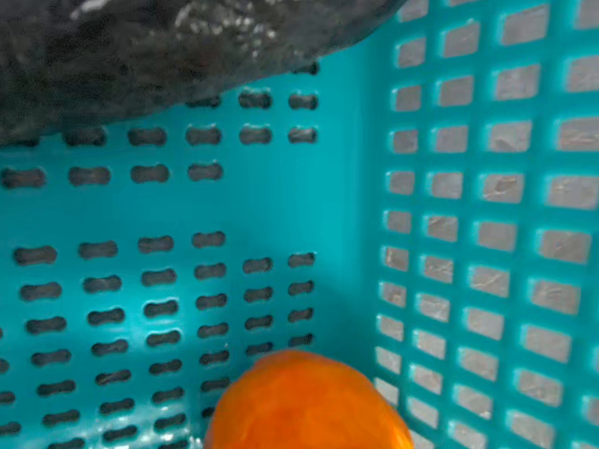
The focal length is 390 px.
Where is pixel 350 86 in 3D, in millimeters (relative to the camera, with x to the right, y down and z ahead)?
(14, -38, 123)

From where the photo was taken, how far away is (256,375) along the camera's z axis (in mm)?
100

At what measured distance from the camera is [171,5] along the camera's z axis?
70mm

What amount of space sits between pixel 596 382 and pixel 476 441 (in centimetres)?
3.5

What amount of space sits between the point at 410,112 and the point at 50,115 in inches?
3.45

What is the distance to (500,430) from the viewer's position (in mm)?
100

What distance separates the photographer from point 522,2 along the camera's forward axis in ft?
0.297

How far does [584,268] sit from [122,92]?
0.098m

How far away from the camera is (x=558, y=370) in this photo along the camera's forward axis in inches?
3.50

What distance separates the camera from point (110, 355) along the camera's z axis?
0.104 m

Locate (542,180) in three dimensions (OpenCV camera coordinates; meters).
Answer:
(0.050, -0.008, 0.089)

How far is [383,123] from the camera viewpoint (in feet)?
0.395

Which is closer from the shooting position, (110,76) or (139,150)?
(110,76)

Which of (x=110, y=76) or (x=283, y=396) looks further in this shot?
(x=283, y=396)

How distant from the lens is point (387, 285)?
12.6 centimetres

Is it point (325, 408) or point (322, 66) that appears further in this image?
point (322, 66)

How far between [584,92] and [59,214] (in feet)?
0.384

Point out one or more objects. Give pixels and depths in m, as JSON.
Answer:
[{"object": "teal basket", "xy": [594, 226], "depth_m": 0.083}]
